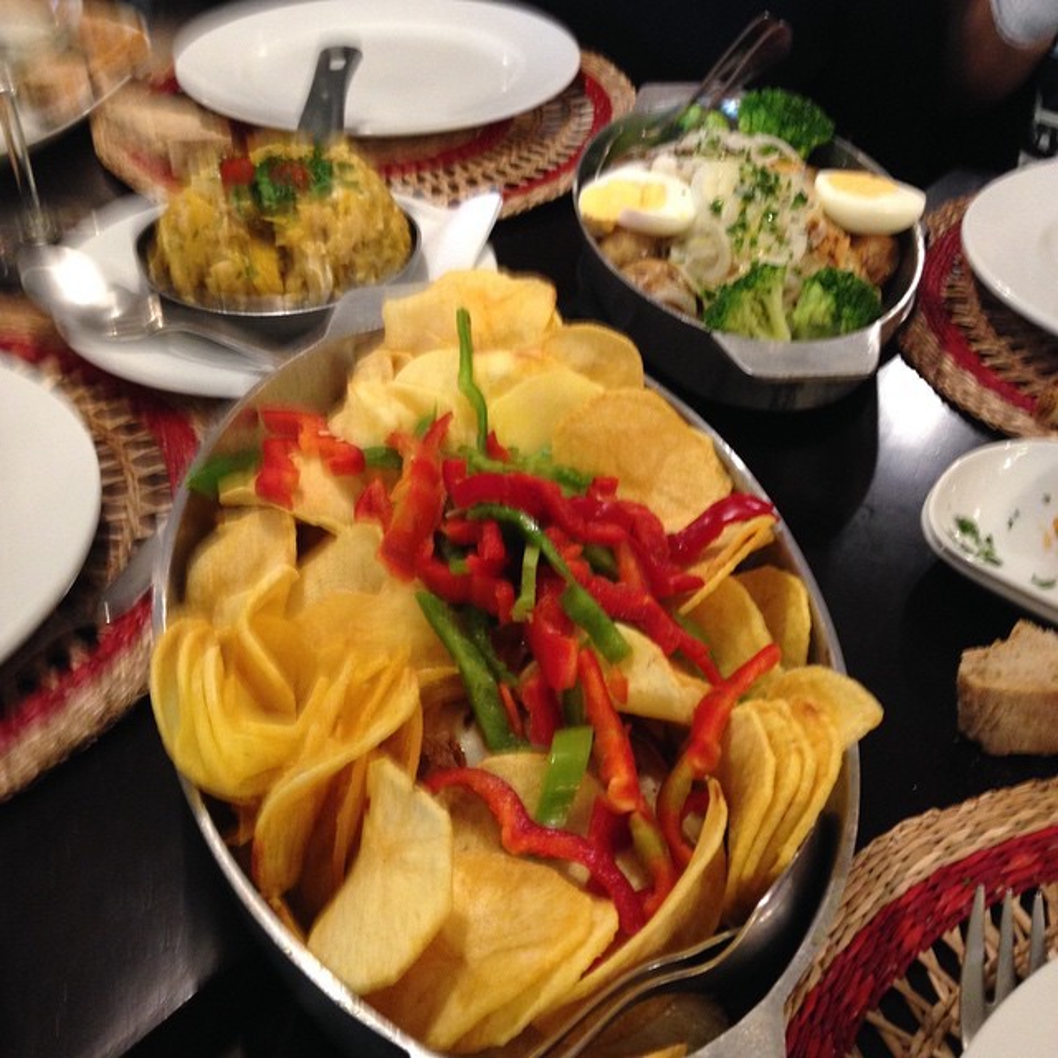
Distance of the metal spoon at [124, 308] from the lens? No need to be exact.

About 757 millimetres

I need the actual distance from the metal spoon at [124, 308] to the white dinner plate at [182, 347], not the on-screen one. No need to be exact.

About 37 millimetres

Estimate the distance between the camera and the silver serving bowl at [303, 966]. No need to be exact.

About 498 millimetres

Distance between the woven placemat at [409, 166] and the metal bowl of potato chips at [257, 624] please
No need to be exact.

About 504 millimetres

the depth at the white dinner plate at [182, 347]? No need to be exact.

About 755 millimetres

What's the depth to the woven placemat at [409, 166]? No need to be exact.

About 984 millimetres

